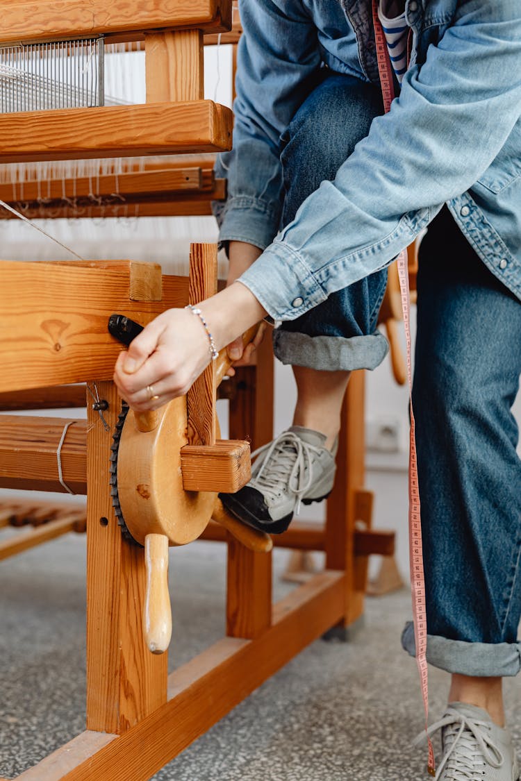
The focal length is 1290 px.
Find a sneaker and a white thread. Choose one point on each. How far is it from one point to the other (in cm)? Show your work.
Sneaker: at (283, 480), depth ≈ 204.4 cm
White thread: at (60, 457), depth ≈ 196.9 cm
Difference in the image plane ≈ 34.5 cm
Depth difference = 204.4 − 196.9 = 7.5 cm
Distance = √(difference in the image plane² + depth difference²) = √(34.5² + 7.5²) = 35.3 cm
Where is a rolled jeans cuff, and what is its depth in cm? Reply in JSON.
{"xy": [330, 350], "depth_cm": 204.5}
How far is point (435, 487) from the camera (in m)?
2.079
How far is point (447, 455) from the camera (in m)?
2.069
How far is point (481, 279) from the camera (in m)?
2.058
